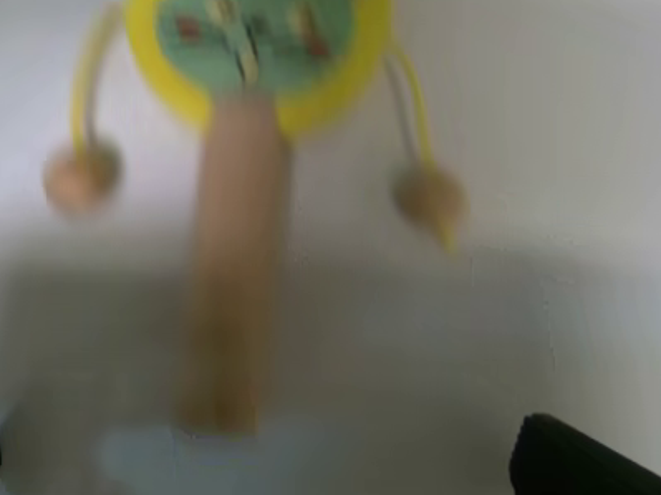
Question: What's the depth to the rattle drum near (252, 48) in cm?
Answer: ~11.1 centimetres

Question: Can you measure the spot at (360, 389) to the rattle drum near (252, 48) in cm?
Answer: ~7.7 centimetres

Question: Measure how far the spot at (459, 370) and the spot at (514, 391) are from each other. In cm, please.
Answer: ~1.4 centimetres

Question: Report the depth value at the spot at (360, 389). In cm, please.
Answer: ~12.3 centimetres

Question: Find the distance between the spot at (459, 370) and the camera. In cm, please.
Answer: ~12.9 centimetres

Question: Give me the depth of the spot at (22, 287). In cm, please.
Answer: ~11.0 centimetres

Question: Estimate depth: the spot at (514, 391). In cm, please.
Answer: ~13.1 centimetres

